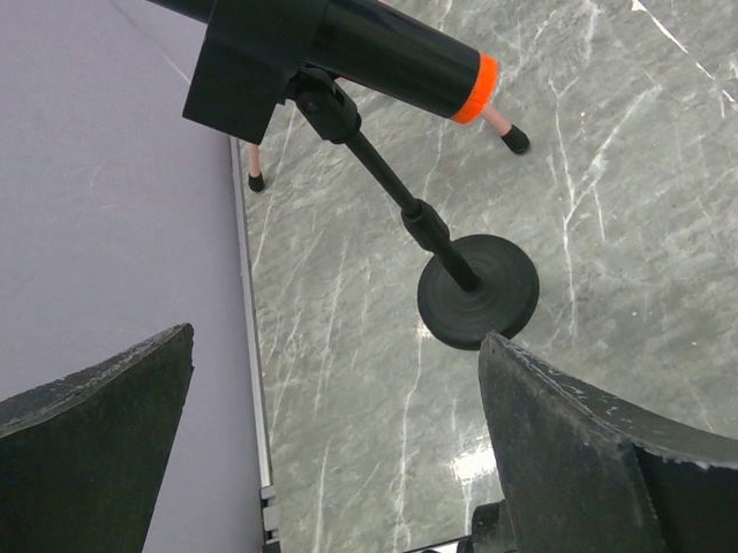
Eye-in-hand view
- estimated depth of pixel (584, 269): 42.7 cm
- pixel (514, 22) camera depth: 58.0 cm
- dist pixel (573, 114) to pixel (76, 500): 51.9 cm
